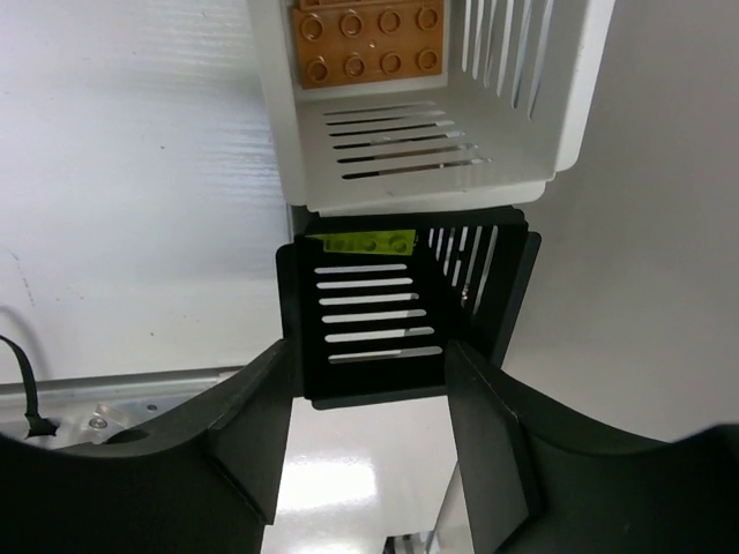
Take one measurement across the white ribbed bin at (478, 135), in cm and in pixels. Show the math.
Physical span ≈ 8.7 cm
Edges: (268, 107), (589, 107)
Span in the image = 589 - 268 = 321 px
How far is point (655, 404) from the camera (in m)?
0.320
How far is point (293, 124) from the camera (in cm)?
11.2
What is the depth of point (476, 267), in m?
0.189
